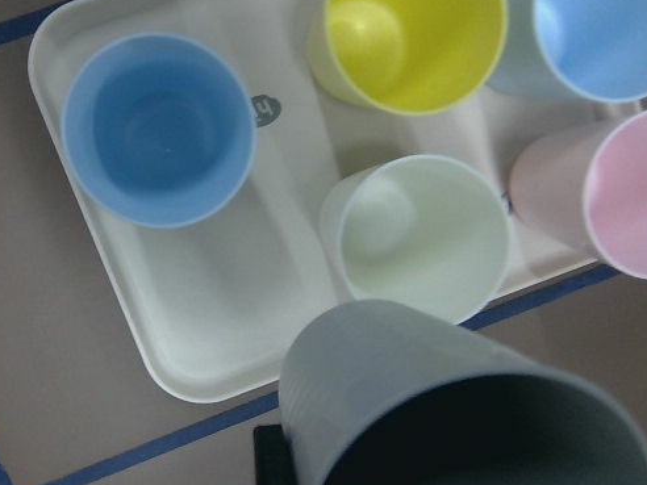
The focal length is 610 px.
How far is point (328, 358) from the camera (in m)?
0.156
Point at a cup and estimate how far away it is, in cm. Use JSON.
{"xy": [157, 115], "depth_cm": 29.0}
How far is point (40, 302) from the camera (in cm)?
32.0
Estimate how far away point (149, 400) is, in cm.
33.1
